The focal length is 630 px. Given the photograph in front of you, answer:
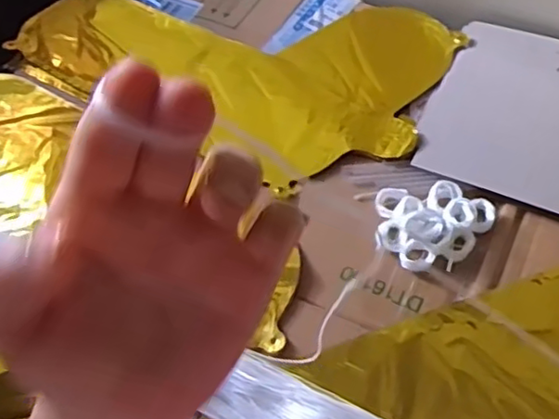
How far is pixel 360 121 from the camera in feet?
1.79

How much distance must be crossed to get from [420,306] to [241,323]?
269 mm

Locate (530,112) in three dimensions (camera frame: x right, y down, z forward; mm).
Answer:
(219, -84, 540)

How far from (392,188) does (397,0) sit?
0.25 metres

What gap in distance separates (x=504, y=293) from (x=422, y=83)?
215mm

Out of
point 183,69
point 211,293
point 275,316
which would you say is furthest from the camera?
point 183,69

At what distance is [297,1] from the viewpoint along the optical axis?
655 mm

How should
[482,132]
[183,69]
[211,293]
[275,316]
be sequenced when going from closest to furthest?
1. [211,293]
2. [275,316]
3. [482,132]
4. [183,69]

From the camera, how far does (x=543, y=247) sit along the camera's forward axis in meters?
0.47

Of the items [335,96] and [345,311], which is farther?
[335,96]

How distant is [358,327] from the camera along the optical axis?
44.6 cm

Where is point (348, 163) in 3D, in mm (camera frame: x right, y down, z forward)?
(58, -38, 526)

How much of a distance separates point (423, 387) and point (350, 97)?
26.5cm

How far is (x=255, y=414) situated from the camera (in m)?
0.41

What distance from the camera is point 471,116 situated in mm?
540

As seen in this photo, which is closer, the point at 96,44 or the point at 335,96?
the point at 335,96

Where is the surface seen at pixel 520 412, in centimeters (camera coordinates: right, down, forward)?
(15.8, 13.3, 40.7)

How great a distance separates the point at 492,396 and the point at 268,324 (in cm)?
16.0

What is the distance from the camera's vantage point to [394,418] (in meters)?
0.42

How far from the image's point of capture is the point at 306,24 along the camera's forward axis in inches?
24.82

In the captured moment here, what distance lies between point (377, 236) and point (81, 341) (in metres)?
0.32

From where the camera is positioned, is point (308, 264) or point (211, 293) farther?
point (308, 264)

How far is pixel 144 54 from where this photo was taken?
2.042ft
